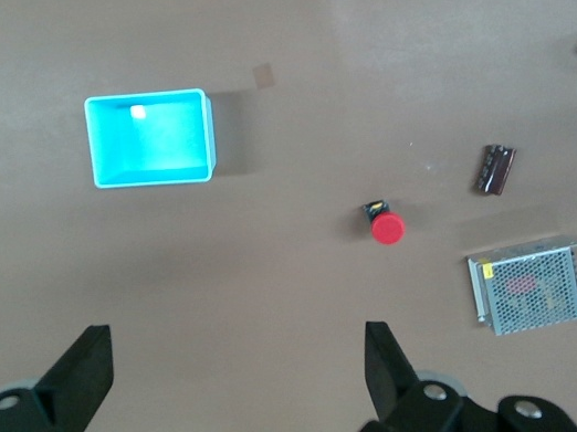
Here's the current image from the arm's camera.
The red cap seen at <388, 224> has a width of 4 centimeters.
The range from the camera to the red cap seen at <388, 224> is 50 centimeters.
